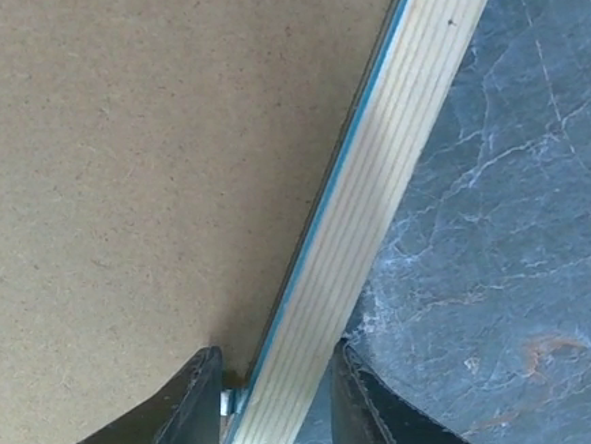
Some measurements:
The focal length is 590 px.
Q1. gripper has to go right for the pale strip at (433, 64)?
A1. yep

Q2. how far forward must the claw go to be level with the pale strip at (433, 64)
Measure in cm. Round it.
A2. 5 centimetres

